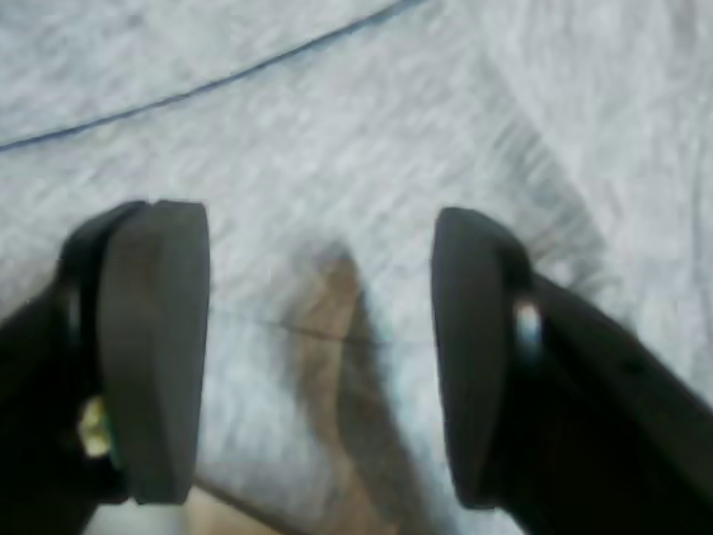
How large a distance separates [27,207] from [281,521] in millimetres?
80

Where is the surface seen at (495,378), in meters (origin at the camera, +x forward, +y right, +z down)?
(0.086, 0.017, 0.014)

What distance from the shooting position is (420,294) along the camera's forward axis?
0.147 metres

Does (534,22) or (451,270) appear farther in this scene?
(534,22)

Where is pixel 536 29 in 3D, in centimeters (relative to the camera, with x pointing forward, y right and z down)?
(16.0, 3.9, -5.2)

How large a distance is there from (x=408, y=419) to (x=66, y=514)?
0.076 metres

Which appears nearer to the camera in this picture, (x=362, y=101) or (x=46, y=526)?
(x=46, y=526)

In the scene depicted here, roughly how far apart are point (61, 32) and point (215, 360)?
2.78 inches

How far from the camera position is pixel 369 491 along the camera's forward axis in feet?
0.455

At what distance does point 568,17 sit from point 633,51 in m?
0.017

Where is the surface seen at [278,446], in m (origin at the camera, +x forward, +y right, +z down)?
(0.137, -0.016, 0.036)

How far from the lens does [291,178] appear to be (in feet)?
0.477

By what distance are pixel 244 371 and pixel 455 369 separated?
0.170ft

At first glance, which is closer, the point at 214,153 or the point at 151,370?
the point at 151,370

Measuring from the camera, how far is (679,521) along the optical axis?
63mm

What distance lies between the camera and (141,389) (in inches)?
3.18

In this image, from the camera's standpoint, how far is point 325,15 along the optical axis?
151 millimetres

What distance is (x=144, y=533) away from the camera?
0.131m

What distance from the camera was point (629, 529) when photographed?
70mm

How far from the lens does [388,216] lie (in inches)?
5.82
